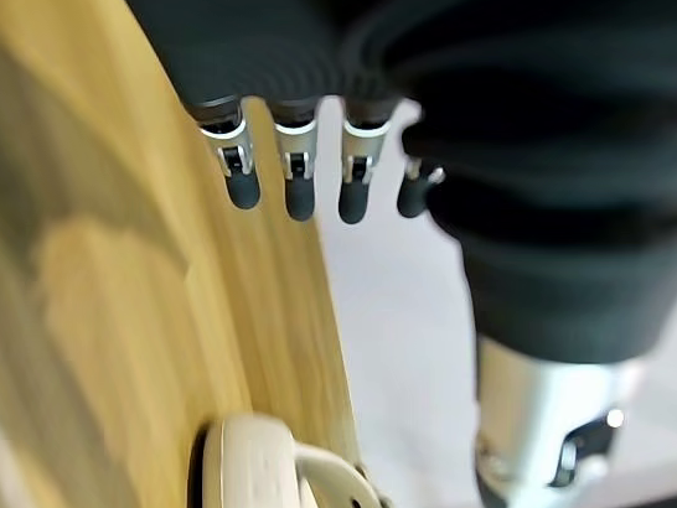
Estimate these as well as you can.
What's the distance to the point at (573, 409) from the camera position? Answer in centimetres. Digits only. 8.5
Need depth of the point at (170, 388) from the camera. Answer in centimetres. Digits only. 17.5
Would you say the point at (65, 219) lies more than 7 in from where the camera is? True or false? false
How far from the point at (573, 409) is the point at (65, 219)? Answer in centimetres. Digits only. 15.6
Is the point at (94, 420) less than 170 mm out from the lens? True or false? true
